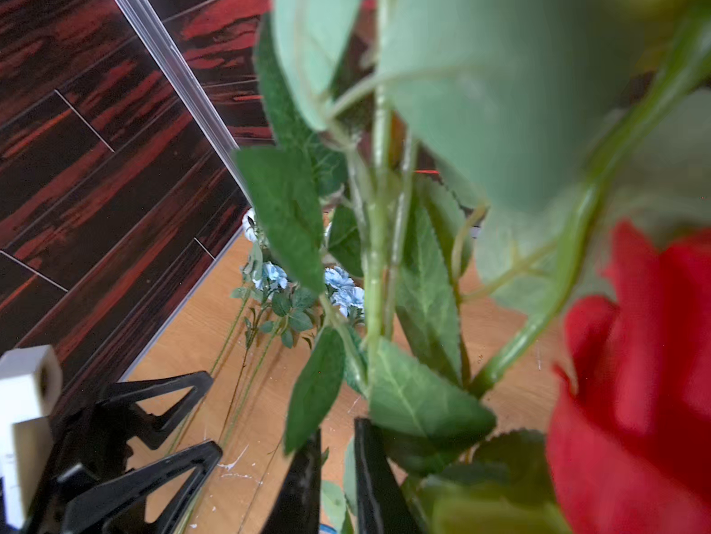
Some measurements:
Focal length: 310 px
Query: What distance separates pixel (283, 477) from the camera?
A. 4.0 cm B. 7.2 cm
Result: B. 7.2 cm
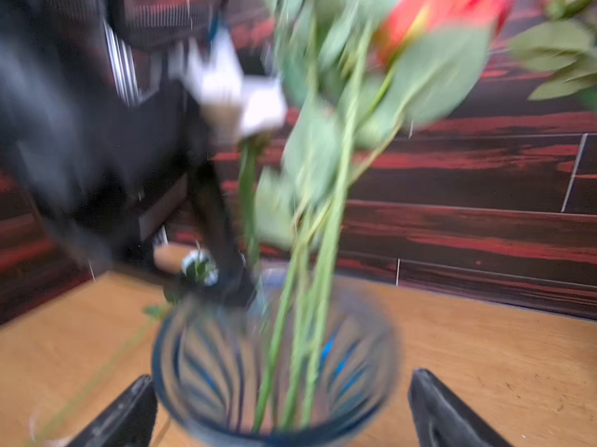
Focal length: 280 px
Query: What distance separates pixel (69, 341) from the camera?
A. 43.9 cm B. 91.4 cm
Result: A. 43.9 cm
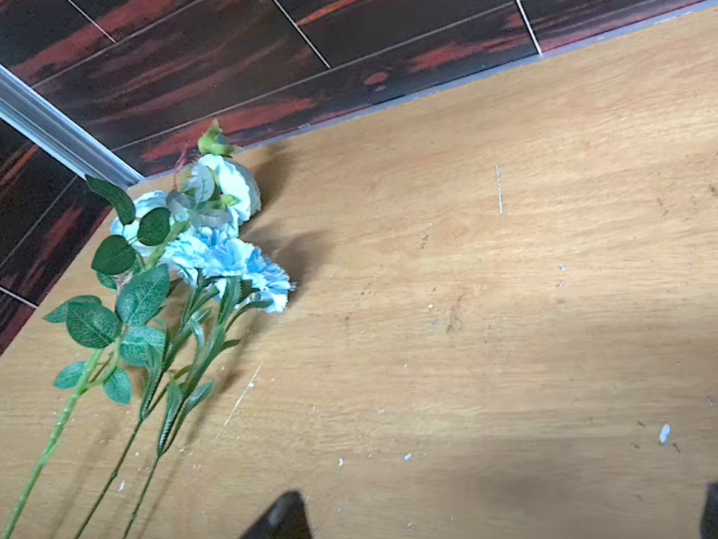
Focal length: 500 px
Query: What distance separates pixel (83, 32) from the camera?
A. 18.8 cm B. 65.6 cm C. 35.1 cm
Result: B. 65.6 cm
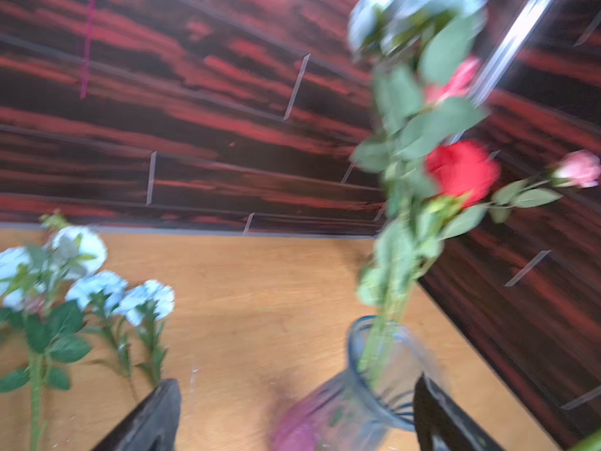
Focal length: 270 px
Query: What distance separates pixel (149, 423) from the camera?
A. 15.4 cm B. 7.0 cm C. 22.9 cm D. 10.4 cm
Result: B. 7.0 cm
